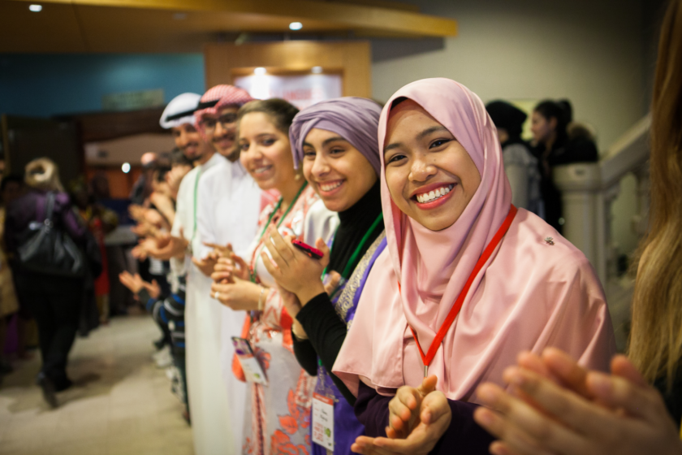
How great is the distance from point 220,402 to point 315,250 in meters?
1.39

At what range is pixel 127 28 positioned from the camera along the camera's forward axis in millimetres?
3396

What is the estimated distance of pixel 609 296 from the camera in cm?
299

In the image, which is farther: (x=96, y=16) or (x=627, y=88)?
(x=627, y=88)

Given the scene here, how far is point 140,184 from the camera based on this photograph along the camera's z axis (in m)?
3.93

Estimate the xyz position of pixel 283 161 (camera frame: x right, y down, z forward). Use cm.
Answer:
(-20, -24, 173)

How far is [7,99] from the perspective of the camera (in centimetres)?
234

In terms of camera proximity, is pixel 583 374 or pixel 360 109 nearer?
pixel 583 374

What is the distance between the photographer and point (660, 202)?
2.35 ft

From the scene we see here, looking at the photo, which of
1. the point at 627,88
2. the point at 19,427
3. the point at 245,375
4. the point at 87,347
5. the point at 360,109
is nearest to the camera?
the point at 360,109

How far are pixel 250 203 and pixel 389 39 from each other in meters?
3.68

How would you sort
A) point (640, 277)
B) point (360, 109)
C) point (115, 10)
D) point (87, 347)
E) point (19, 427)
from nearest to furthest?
1. point (640, 277)
2. point (360, 109)
3. point (19, 427)
4. point (115, 10)
5. point (87, 347)

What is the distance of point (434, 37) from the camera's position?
524 cm

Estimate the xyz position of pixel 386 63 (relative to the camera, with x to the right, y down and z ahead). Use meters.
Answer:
(0.48, -1.74, 5.15)

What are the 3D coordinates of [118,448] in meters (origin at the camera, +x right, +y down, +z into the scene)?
(-1.22, 1.21, 2.65)

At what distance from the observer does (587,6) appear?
5.43 meters

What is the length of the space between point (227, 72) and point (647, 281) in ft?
12.7

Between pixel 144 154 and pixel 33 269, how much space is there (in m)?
1.12

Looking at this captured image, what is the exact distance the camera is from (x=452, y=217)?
93 centimetres

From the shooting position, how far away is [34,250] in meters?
3.38

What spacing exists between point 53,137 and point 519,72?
4.75 m

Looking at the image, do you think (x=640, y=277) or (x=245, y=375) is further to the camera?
(x=245, y=375)

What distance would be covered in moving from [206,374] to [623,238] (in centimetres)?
444
